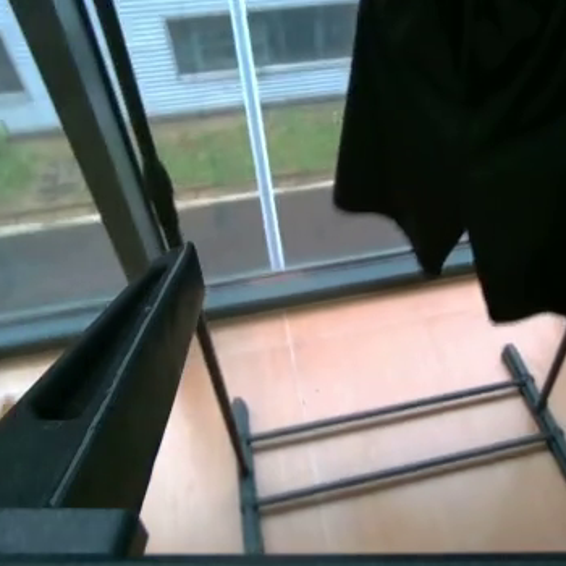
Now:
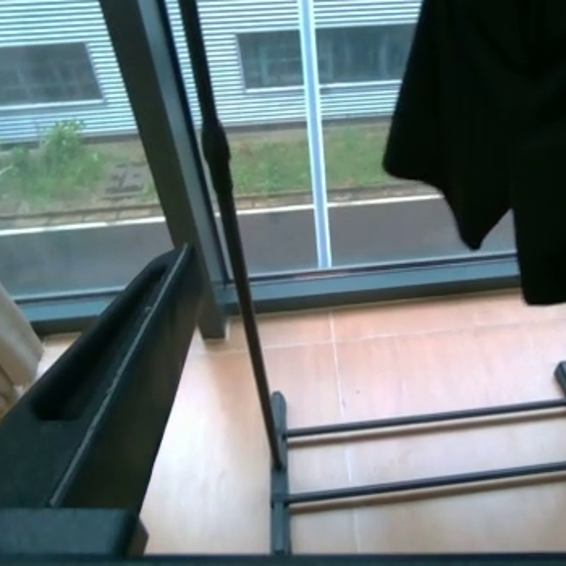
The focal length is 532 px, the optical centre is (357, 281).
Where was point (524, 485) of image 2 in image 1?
[478, 460]
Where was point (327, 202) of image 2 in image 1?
[273, 193]
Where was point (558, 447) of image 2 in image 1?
[508, 426]
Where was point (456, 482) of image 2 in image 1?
[415, 463]
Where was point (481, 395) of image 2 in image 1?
[434, 375]
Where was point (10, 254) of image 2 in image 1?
out of view
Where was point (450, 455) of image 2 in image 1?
[408, 436]
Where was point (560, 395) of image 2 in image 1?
[507, 376]
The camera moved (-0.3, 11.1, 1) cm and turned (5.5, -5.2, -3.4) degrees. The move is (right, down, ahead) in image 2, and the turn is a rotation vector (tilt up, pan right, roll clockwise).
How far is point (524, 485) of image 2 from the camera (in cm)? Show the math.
Match in image 1: (478, 460)
Lens distortion: small
Without the rotation = (478, 460) rotated by (-5.5, 5.2, 3.4) degrees = (523, 533)
Disparity in y = 533 − 485 = 48 px
Pixels from centre = 533 − 281 = 252 px
Depth = (focal length × move down − pixels from centre × move ahead) ÷ disparity = (532 × 11.1 − 252 × 1) ÷ 48 = (5905.2 − 252) ÷ 48 = 5653.2 ÷ 48 = 117.8 cm
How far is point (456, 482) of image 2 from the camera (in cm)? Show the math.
Match in image 1: (415, 463)
Lens distortion: small
Without the rotation = (415, 463) rotated by (-5.5, 5.2, 3.4) degrees = (455, 530)
Disparity in y = 530 − 482 = 48 px
Pixels from centre = 530 − 281 = 249 px
Depth = (focal length × move down − pixels from centre × move ahead) ÷ disparity = (532 × 11.1 − 249 × 1) ÷ 48 = (5905.2 − 249) ÷ 48 = 5656.2 ÷ 48 = 117.8 cm
